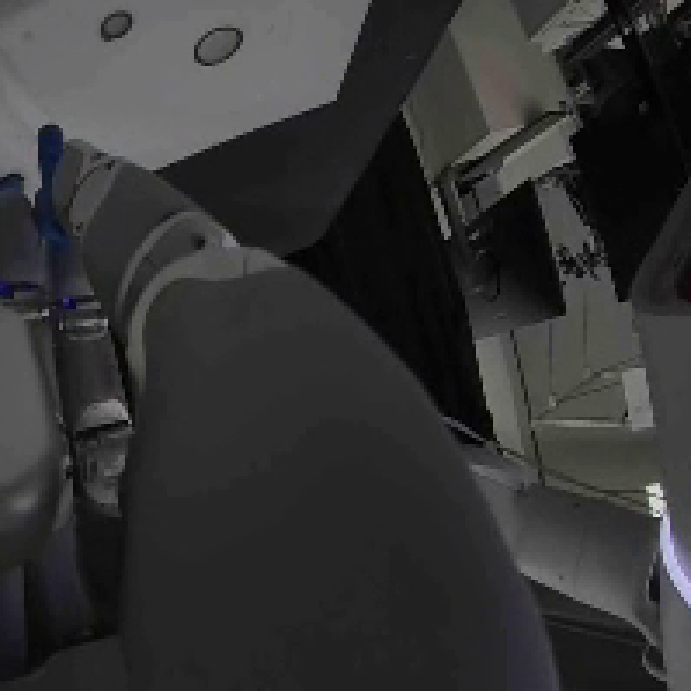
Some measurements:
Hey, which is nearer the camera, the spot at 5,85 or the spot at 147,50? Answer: The spot at 5,85
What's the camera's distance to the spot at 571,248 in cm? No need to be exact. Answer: 354 centimeters
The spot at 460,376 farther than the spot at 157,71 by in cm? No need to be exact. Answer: 136 centimeters
